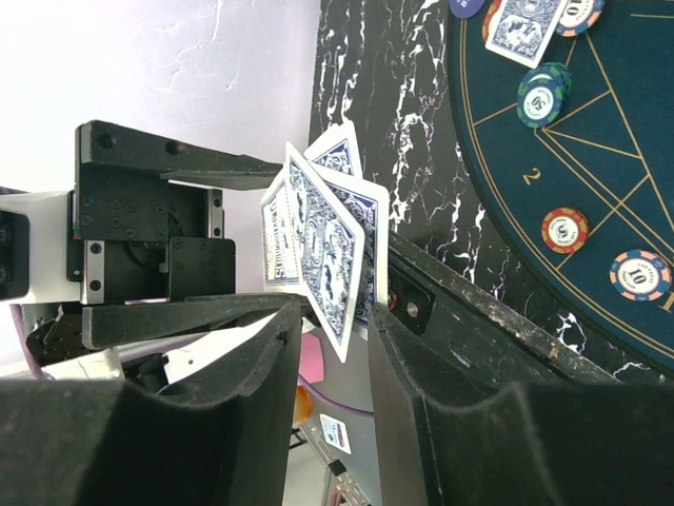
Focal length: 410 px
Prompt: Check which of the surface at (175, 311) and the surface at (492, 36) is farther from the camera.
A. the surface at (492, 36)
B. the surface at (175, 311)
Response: A. the surface at (492, 36)

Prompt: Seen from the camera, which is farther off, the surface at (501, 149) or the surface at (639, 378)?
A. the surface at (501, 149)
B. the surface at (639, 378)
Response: A. the surface at (501, 149)

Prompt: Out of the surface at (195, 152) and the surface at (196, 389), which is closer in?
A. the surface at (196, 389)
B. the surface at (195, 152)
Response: A. the surface at (196, 389)

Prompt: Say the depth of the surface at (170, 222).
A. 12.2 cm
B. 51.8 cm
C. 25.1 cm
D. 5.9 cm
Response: C. 25.1 cm

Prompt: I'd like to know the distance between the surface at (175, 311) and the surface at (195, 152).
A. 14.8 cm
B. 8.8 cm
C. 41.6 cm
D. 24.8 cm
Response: B. 8.8 cm

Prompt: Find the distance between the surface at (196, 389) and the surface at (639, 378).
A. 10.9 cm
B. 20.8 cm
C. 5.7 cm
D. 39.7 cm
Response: D. 39.7 cm

